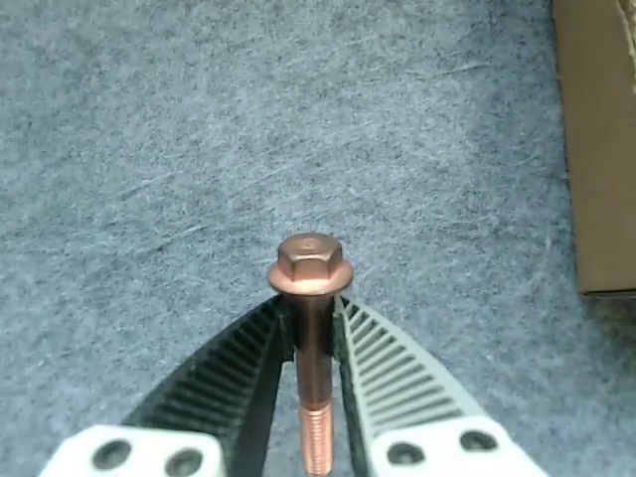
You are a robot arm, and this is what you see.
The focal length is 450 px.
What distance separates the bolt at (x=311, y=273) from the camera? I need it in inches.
4 in.
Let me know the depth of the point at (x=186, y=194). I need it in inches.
7 in.
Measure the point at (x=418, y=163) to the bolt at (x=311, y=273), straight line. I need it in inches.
3 in.
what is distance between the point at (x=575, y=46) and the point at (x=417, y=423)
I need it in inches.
6 in.
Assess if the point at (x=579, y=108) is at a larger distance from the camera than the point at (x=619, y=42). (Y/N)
Y.
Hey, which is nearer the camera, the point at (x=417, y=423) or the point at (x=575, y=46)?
The point at (x=417, y=423).
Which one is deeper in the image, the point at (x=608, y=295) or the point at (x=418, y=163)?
The point at (x=418, y=163).
